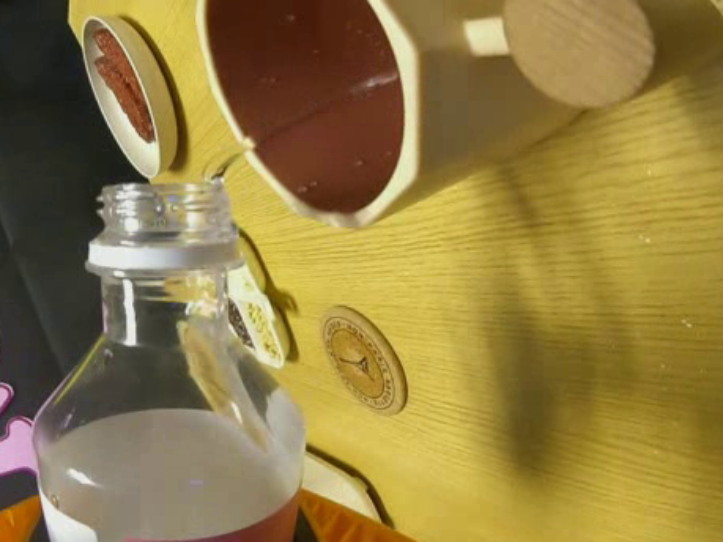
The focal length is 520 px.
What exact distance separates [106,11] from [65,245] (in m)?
0.42

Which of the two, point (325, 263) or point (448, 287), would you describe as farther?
point (325, 263)

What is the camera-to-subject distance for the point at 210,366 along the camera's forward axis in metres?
0.10

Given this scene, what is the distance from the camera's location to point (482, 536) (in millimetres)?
347

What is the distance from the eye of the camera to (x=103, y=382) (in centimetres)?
9.4

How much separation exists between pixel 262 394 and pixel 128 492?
0.124 ft

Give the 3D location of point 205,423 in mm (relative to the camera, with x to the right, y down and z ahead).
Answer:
(-30, 35, 95)

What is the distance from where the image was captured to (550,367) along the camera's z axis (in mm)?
247

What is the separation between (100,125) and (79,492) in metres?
0.83

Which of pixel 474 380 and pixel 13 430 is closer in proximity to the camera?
pixel 474 380

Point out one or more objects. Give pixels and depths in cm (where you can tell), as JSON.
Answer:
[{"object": "wooden table", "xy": [654, 360]}, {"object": "cream faceted cup", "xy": [418, 68]}, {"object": "clear glass bottle", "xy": [169, 438]}, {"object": "round white-rimmed coaster", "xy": [126, 92]}, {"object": "small flat tag", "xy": [257, 312]}, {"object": "small round wooden disc", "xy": [364, 360], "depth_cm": 39.2}]

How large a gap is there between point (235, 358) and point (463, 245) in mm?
178

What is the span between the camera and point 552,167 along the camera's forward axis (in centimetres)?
19.9

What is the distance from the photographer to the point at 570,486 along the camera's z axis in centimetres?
25.4

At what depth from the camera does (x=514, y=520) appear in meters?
0.31

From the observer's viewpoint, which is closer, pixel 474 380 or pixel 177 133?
pixel 474 380

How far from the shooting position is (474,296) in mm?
273

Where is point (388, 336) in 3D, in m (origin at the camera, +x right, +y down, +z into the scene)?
(0.020, 0.051, 0.357)
